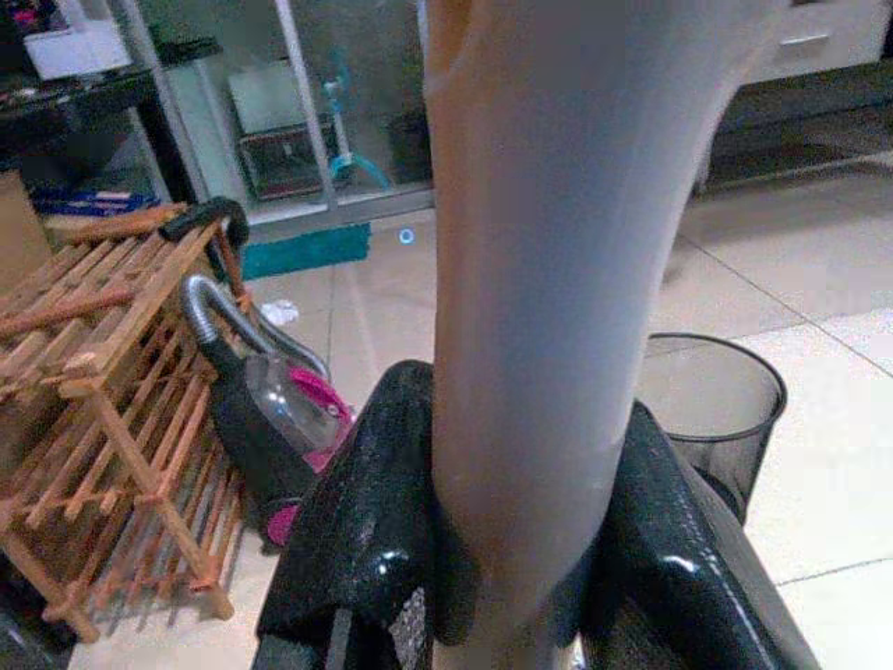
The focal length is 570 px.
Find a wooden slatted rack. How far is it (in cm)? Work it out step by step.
Position in the image: (126, 536)
Edges: (102, 238), (127, 600)
Apparent size = sqrt((127 - 102)**2 + (600 - 238)**2) = 363 px
True size ~ 56.1 cm
Depth = focal length * true size / apparent size = 570 * 56.1 / 363 = 88.1 cm
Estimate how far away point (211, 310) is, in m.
0.907
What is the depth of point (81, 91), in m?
1.104
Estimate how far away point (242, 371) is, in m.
0.826
